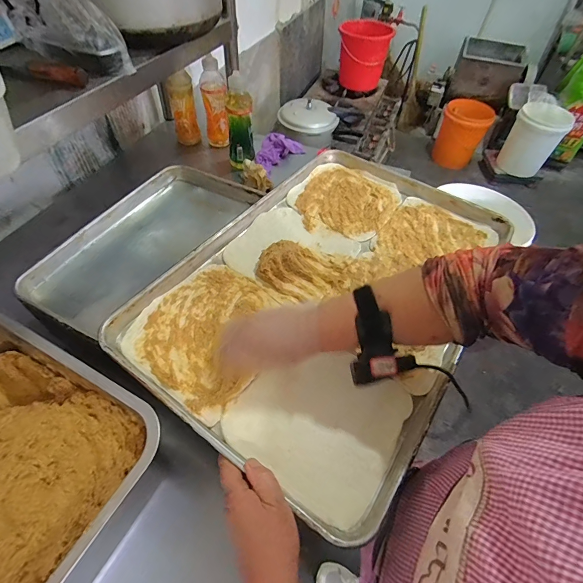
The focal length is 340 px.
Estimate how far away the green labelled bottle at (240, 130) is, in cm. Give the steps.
Opposite edges: (238, 91), (242, 170)
Physical size ≈ 20.5 cm
Size in pixels = √((242 - 238)² + (170 - 91)²) = 79 px
Distance = focal length · physical size / size in pixels = 340 · 20.5 / 79 = 88.2 cm
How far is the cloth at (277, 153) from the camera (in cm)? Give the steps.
Opposite edges: (256, 163), (293, 140)
Physical size ≈ 12.8 cm
Size in pixels = √((293 - 256)² + (163 - 140)²) = 44 px
Distance = focal length · physical size / size in pixels = 340 · 12.8 / 44 = 98.9 cm
